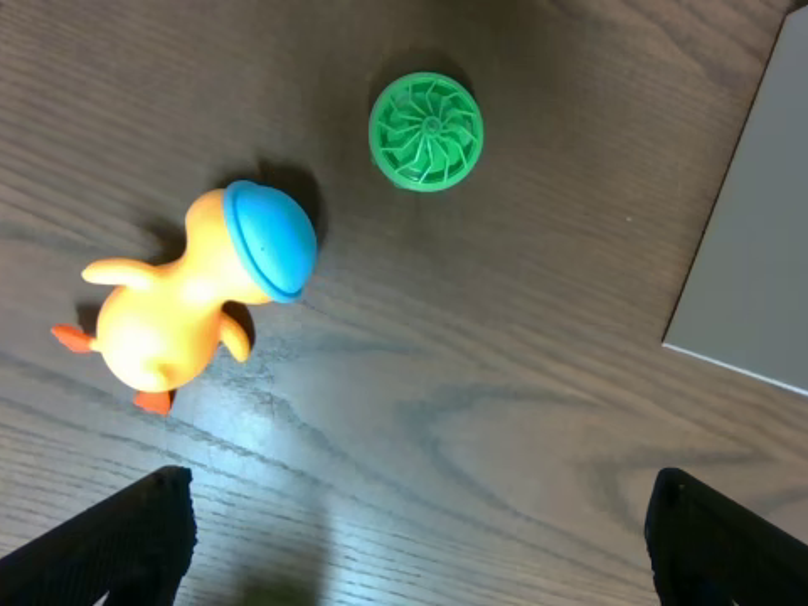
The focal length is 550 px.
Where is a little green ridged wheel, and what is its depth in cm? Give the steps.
Pixel: (426, 125)
Edges: (425, 73), (425, 191)
Size in the image = 191 − 73 = 118 px
Physical size ≈ 5.1 cm
Depth = focal length × physical size / size in the image = 550 × 5.1 / 118 = 23.8 cm
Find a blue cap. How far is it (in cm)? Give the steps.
Pixel: (268, 224)
Edges: (245, 181), (301, 294)
Size in the image = √((301 − 245)² + (294 − 181)²) = 126 px
Physical size ≈ 5.1 cm
Depth = focal length × physical size / size in the image = 550 × 5.1 / 126 = 22.3 cm
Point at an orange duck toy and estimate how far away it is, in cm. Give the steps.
Pixel: (246, 263)
Edges: (103, 356), (307, 218)
Size in the image = √((307 − 103)² + (356 − 218)²) = 246 px
Physical size ≈ 9.9 cm
Depth = focal length × physical size / size in the image = 550 × 9.9 / 246 = 22.1 cm
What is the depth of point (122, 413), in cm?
26.2
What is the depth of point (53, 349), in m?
0.254
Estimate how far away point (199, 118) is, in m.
0.250
